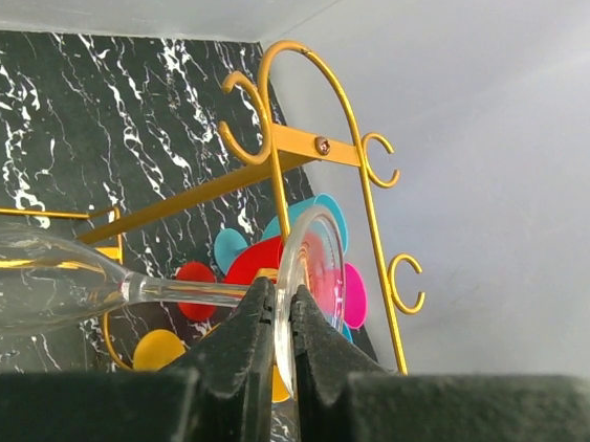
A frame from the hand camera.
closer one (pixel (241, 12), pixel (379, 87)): pixel (241, 12)
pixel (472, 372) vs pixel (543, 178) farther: pixel (472, 372)
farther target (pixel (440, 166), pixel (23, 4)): pixel (440, 166)
